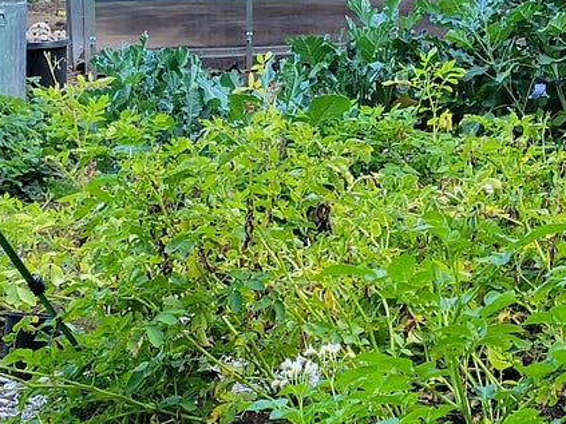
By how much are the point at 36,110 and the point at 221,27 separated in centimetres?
229

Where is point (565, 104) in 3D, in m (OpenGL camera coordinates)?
(1.28, 0.48, -6.05)

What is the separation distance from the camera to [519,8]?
5.88m

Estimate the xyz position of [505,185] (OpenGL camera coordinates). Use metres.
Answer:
(0.63, 0.07, -3.78)

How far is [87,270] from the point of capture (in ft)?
12.3

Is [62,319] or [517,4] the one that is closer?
[62,319]

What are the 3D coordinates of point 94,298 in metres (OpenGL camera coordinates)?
(-0.46, -0.21, -3.41)

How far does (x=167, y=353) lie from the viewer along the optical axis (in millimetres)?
3422

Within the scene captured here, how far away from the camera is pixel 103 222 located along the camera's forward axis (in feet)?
11.2

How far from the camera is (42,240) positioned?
15.2 ft

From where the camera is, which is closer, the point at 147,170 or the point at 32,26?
the point at 147,170

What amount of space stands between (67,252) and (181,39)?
5.18 m

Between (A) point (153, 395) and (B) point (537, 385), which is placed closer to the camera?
(B) point (537, 385)

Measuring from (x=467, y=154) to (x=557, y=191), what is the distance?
63 centimetres

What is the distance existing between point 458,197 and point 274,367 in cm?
71

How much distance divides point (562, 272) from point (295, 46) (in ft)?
13.1

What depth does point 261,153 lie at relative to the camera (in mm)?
3514

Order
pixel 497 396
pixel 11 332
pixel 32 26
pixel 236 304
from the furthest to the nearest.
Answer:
pixel 32 26 > pixel 11 332 > pixel 236 304 > pixel 497 396

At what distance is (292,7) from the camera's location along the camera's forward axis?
9228 mm

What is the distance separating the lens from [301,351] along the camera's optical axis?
3.39m

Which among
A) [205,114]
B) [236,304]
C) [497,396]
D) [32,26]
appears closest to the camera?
[497,396]

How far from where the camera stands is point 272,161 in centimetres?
352

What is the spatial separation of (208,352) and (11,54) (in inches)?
189
